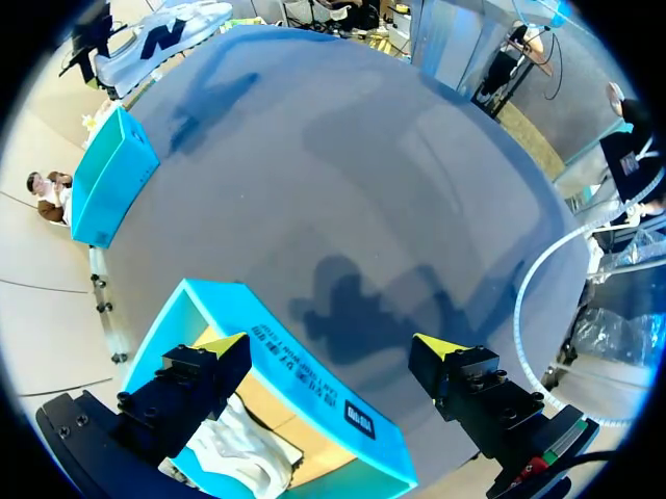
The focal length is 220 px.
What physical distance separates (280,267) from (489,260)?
0.352 m

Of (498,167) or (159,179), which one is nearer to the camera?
(498,167)

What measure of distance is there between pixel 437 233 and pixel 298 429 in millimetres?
404

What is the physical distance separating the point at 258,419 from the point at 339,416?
19.6 cm

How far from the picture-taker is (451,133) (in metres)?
0.350

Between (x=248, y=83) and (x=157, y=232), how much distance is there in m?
0.432

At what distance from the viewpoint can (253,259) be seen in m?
0.338

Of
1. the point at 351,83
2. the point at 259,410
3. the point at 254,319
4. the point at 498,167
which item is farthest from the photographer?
the point at 351,83

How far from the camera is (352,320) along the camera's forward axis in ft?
1.024

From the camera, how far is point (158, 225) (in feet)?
1.210

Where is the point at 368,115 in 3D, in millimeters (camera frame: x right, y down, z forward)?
(73, -273, 366)

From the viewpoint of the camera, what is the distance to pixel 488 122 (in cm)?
35.0

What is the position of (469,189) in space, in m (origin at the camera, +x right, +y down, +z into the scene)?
(0.250, -0.118, 0.330)

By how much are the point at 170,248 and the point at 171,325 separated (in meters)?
0.214

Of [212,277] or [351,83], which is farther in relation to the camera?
[351,83]

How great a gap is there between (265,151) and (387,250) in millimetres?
284

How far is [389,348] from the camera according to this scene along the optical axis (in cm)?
30.1

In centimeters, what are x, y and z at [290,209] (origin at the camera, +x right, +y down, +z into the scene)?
(-6.6, -7.3, 34.6)

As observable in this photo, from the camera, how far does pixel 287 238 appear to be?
339 mm

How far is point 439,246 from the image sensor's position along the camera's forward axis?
0.319 meters

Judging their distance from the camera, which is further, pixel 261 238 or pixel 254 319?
pixel 261 238

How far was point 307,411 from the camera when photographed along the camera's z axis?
6.78 inches

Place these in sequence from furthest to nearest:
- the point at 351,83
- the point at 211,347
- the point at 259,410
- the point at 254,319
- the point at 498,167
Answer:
the point at 351,83 → the point at 498,167 → the point at 259,410 → the point at 254,319 → the point at 211,347
